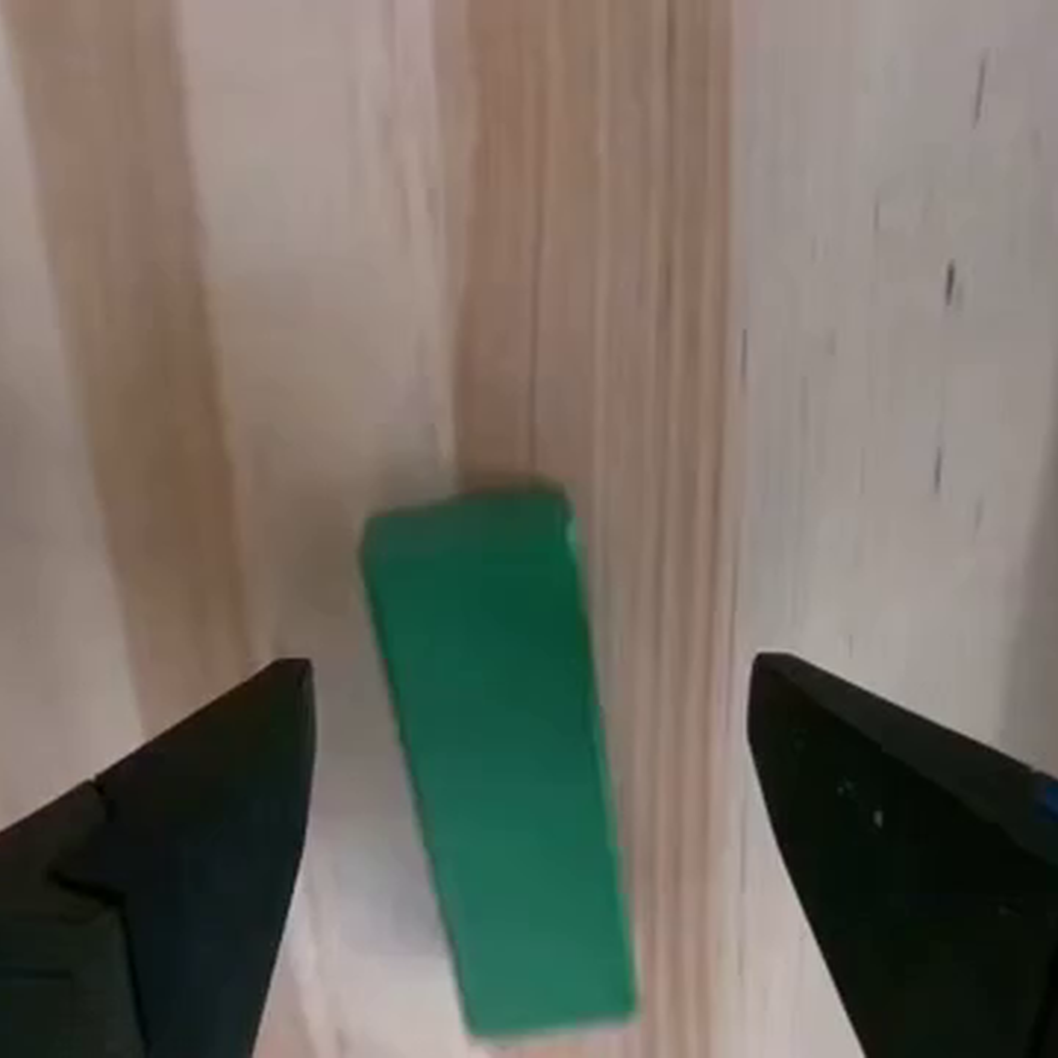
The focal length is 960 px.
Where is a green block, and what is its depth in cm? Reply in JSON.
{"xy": [471, 559], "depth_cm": 10.9}
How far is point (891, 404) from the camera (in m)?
0.117
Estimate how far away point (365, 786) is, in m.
0.136
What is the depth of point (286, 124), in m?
0.103
